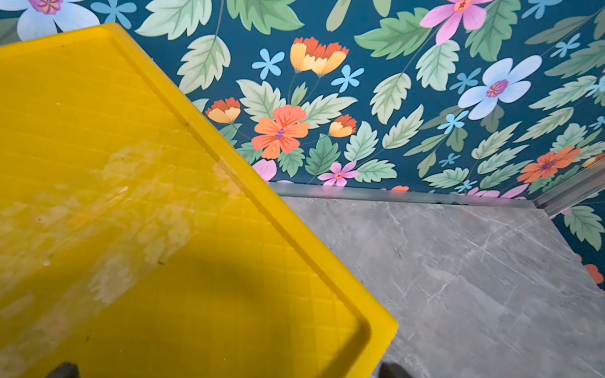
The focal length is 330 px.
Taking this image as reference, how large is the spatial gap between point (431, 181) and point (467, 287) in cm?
16.8

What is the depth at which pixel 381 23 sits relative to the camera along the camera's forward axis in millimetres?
345

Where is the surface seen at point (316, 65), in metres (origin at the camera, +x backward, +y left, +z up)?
(-0.359, -0.009, 0.122)

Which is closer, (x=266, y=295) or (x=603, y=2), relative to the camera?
(x=266, y=295)

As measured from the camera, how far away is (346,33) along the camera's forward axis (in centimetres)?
34.1

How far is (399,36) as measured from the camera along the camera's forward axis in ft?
1.19

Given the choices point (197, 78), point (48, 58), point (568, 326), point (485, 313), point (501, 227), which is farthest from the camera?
point (501, 227)

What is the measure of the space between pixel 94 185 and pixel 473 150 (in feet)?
1.84

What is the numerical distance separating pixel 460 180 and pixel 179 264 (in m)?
0.60

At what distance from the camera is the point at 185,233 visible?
0.12 meters

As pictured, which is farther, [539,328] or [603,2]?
[539,328]

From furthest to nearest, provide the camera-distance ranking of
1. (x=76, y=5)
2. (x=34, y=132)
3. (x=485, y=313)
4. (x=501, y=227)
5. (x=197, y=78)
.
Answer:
(x=501, y=227) → (x=485, y=313) → (x=197, y=78) → (x=76, y=5) → (x=34, y=132)

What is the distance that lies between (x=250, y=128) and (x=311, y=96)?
7.9 centimetres

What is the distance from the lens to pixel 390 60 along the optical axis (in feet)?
1.26

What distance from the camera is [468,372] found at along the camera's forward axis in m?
0.43

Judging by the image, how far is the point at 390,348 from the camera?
398 millimetres

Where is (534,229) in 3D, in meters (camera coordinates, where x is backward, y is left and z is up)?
(-0.661, -0.384, -0.066)

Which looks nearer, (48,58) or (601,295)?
(48,58)

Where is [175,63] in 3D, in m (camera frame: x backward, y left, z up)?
(-0.306, 0.126, 0.115)

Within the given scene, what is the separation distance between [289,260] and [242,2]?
24.1 cm

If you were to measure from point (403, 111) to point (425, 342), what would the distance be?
0.26 metres

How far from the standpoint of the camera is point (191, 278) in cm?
11.0

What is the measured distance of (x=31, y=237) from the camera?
94mm
